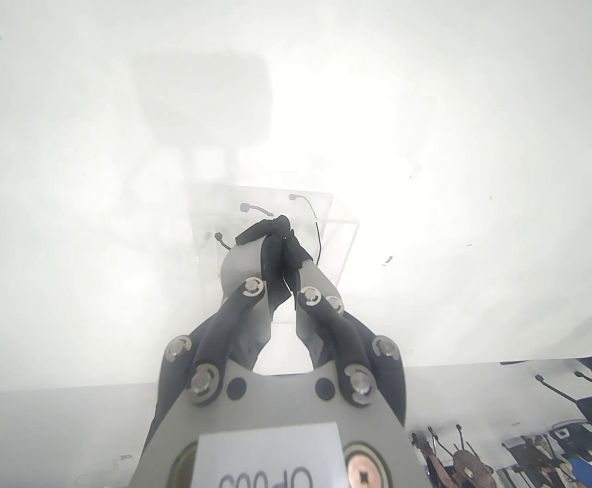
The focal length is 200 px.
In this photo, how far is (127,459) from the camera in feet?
7.976

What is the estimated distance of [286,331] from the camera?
0.240m

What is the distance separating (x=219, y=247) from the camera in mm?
167

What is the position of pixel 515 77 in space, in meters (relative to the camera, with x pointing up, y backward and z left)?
(0.098, -0.123, -0.137)

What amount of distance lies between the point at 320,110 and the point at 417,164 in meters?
0.080

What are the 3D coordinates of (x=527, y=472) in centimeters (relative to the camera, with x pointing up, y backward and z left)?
(-369.6, -331.5, -391.4)

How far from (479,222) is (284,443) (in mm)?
225

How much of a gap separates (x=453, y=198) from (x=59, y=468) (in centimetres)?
437.6

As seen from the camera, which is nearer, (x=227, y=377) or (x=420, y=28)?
(x=227, y=377)

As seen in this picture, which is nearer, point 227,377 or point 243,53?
point 227,377

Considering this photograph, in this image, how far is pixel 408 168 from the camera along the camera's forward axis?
14.7cm

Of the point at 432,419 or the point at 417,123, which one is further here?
the point at 432,419

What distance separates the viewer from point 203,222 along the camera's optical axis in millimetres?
153

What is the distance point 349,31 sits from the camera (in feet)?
0.341

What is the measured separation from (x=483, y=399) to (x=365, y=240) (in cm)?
377.5

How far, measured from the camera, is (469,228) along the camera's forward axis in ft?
0.599

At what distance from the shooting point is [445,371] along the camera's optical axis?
194.9cm

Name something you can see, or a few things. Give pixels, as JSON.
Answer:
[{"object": "clear box", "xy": [347, 240]}]
